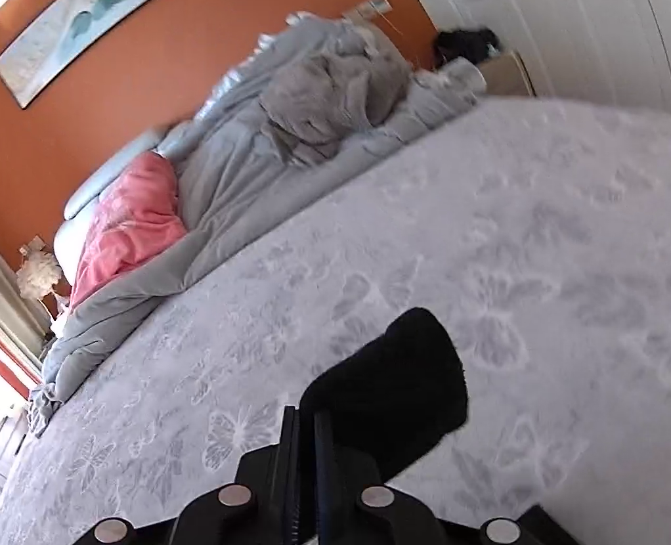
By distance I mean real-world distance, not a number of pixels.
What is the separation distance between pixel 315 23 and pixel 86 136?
48.91 inches

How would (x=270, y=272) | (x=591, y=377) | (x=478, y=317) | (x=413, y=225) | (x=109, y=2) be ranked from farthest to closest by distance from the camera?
(x=109, y=2)
(x=270, y=272)
(x=413, y=225)
(x=478, y=317)
(x=591, y=377)

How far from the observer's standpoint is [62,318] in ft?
5.536

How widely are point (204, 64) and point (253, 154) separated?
82.0 centimetres

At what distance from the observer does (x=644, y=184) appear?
0.425m

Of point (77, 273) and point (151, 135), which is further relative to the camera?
point (151, 135)

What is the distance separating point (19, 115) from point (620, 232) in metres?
2.465

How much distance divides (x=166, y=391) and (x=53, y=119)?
1.831 m

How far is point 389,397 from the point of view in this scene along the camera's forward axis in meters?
0.119

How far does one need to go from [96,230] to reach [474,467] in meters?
1.430

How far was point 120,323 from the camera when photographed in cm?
100.6

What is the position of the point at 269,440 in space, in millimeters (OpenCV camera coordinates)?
(-74, 191, 431)

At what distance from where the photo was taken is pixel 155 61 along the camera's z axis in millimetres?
1639

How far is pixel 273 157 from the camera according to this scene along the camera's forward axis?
126.5 centimetres

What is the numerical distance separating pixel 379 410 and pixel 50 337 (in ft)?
8.106

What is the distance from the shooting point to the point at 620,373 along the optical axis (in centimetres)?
26.9

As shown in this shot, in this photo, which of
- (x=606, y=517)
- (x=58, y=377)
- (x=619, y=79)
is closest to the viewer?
(x=606, y=517)

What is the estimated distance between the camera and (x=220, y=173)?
129.1 cm

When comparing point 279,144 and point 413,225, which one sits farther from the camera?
point 279,144

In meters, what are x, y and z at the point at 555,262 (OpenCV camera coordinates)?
(0.252, -0.017, 0.418)

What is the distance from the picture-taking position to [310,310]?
617 millimetres

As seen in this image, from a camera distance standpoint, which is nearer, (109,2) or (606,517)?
(606,517)

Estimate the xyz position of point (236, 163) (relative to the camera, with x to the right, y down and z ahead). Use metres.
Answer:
(-0.321, -0.365, 1.287)
